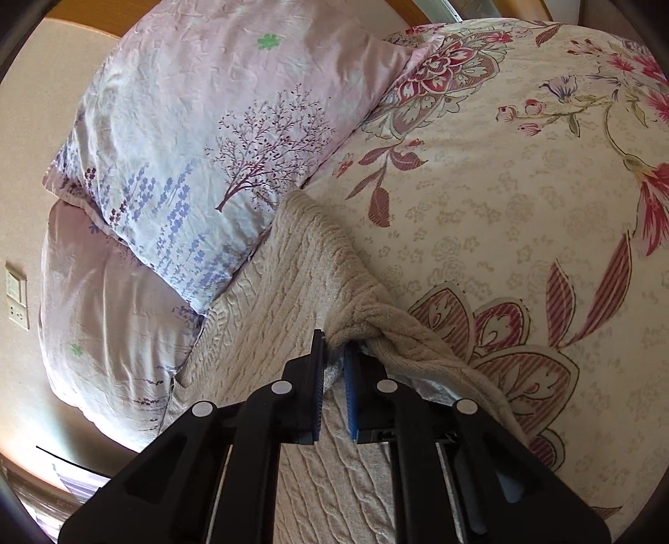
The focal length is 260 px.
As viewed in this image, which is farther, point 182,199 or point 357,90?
point 182,199

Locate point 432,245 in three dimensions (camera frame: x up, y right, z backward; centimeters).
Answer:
(1.3, 5.0, -12.4)

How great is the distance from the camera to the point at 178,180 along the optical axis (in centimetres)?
21.5

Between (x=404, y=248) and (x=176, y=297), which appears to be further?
(x=176, y=297)

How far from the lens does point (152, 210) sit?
0.23m

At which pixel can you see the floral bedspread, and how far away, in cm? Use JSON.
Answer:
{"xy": [522, 233], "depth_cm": 8.8}

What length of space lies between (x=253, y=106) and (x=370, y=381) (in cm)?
23.2

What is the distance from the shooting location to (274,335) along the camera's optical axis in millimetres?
173

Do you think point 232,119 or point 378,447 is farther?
point 232,119

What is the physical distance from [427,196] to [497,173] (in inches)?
1.72

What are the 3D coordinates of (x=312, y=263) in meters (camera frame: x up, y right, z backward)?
(0.006, -0.014, -0.161)

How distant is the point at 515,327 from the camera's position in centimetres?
7.9

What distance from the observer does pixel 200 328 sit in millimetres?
340

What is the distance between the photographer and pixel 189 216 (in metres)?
0.23

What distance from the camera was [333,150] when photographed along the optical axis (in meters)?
0.24

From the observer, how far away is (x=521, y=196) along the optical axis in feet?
0.30

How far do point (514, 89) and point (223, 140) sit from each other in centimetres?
24.6

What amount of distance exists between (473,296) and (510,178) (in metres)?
0.06
